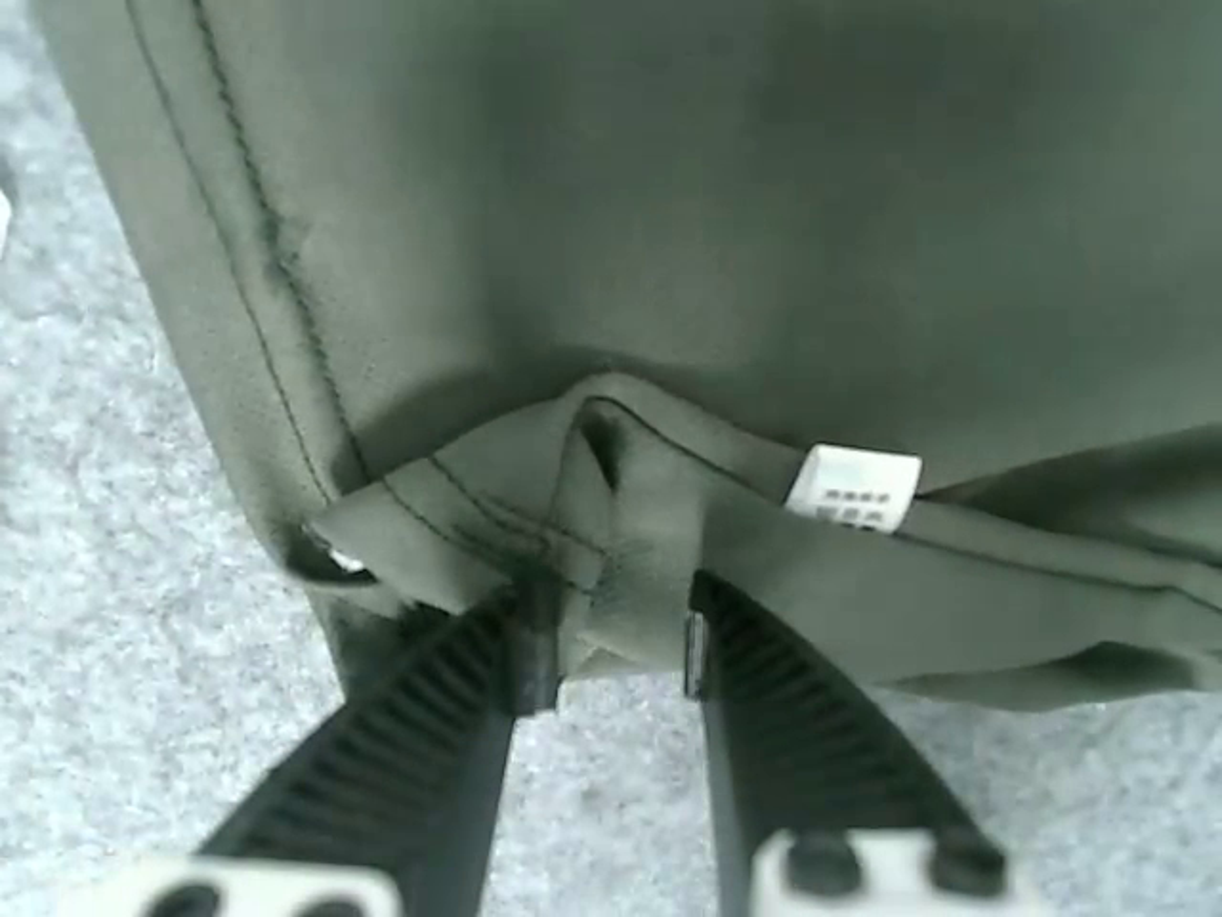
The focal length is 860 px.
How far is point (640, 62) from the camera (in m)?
0.110
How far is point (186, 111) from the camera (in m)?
0.111
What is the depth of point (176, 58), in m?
0.108
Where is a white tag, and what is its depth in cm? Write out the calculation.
Pixel: (860, 488)
Edges: (798, 475), (913, 496)
Apparent span = sqrt((913 - 798)^2 + (496 - 475)^2) = 117 px
Physical span: about 1.9 cm
Depth = focal length * physical span / apparent span = 860 * 1.9 / 117 = 14.0 cm
